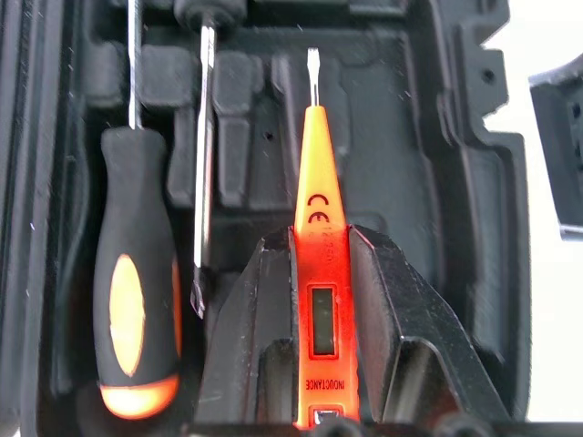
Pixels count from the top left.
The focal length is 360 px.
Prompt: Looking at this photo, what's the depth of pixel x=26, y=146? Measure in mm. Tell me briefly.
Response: The range from the camera to pixel x=26, y=146 is 101 millimeters.

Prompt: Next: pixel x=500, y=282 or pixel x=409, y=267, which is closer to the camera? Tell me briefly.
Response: In the comparison between pixel x=500, y=282 and pixel x=409, y=267, the closer to the camera is pixel x=409, y=267.

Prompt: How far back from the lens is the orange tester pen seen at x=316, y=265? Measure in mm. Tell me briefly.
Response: Measured from the camera, the orange tester pen seen at x=316, y=265 is 93 millimeters away.

